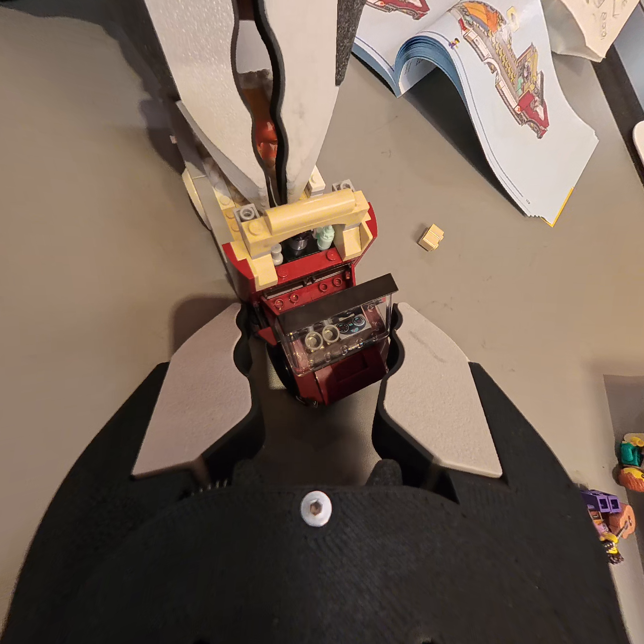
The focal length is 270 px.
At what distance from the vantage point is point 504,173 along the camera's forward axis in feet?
0.686

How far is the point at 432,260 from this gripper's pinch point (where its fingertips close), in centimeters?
9.5

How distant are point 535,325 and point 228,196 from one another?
21.7 centimetres

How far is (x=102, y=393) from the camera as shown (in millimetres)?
131

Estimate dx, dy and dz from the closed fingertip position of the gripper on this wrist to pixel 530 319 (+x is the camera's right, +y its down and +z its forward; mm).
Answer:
(150, 7, 49)

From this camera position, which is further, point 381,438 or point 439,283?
point 439,283

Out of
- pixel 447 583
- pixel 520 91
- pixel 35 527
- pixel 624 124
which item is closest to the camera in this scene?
pixel 447 583

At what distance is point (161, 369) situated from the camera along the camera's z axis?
0.283 ft

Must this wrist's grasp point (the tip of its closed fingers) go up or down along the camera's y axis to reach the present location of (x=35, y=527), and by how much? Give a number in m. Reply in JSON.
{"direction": "down", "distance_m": 0.096}

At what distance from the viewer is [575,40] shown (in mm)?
250

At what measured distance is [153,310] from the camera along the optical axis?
0.472 feet

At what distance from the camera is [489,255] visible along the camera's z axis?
0.199 metres

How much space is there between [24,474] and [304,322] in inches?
5.58

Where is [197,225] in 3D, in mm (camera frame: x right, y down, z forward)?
(-73, -57, 159)

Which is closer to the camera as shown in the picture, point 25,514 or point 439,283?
point 25,514

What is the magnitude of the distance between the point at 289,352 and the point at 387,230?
0.121 m

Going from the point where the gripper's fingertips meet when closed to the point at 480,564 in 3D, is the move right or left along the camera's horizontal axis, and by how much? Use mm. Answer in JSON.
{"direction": "right", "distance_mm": 26}

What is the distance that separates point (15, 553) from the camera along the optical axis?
0.112 m

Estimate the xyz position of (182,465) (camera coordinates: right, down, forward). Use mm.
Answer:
(-31, 32, 61)

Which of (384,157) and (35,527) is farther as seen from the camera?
(384,157)

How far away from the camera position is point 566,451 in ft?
0.577

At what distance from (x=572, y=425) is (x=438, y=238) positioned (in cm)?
15.4

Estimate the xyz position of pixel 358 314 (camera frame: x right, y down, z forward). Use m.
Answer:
(0.016, -0.003, 0.118)

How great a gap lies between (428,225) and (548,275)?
10.4 centimetres

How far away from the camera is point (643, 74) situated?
0.294 metres

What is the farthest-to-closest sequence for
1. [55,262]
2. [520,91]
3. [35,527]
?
[520,91] → [55,262] → [35,527]

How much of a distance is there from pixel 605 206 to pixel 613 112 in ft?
0.393
